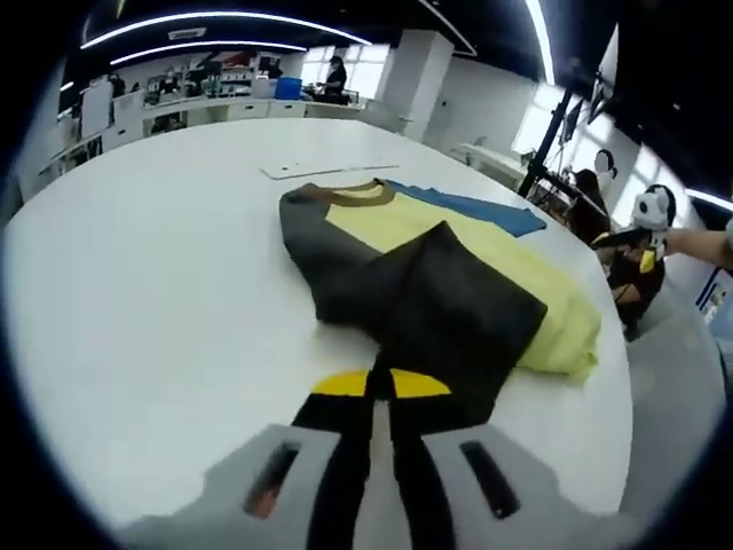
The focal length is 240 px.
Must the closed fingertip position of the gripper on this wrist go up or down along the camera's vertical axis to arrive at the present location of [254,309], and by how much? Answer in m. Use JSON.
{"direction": "up", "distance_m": 0.024}

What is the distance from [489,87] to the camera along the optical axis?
3.43 meters

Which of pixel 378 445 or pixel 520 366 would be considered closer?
pixel 378 445

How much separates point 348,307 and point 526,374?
15.0cm

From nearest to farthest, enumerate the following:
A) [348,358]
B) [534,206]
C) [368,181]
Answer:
[348,358], [368,181], [534,206]

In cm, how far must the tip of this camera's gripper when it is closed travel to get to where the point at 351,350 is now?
2.2

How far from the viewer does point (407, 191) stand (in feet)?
1.18

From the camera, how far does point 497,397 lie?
0.14 m

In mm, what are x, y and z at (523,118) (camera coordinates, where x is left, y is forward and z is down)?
(-2802, 3333, -2897)

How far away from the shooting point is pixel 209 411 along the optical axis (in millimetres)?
84

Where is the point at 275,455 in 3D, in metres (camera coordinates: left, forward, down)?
(0.030, 0.051, 0.055)

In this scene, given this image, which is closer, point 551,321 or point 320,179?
point 551,321

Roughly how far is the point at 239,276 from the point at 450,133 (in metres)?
5.29

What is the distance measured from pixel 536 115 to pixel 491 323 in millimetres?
5185

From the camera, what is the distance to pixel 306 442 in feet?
0.19

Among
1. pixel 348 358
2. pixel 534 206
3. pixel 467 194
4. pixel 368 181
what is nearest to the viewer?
pixel 348 358

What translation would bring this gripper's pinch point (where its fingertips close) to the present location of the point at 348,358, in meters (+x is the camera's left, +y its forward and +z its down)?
(0.015, 0.012, 0.002)

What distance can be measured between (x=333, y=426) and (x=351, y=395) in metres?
0.02

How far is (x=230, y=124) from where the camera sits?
0.57 metres

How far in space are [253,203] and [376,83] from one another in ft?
18.86

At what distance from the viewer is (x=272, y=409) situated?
0.326ft

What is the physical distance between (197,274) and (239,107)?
215.4 cm

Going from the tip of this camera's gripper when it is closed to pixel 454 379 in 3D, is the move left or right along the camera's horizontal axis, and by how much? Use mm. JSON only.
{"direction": "right", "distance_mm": 44}

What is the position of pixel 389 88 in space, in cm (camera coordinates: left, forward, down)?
(-21.8, 352.2, -330.8)

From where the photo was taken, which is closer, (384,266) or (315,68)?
(384,266)

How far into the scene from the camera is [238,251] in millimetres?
177

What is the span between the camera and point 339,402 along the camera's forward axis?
85 mm
